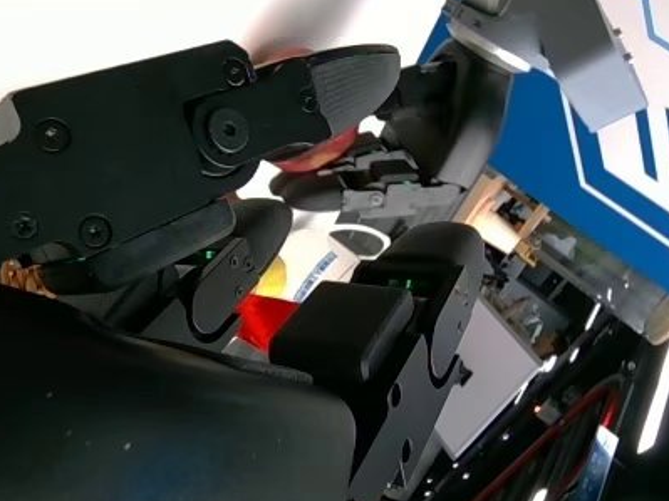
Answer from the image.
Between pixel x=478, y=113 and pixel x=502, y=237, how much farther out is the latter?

Measured from the camera, pixel x=502, y=237 sits behind pixel x=478, y=113 by 36.8 inches.

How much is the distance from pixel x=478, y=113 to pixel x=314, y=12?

The segment joining pixel x=478, y=113 and pixel x=314, y=12 has a length of 5.4 inches.

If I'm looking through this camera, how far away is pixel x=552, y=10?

From where the picture was taken, pixel x=552, y=10 is about 12.5 inches away.

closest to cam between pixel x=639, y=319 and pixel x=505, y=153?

Of pixel x=639, y=319 and pixel x=505, y=153, the shallower in depth is pixel x=505, y=153.

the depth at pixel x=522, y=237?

The camera sees pixel x=522, y=237 at a depth of 52.2 inches.

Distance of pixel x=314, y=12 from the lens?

The distance from the camera to pixel x=314, y=12 is 17.5 inches.

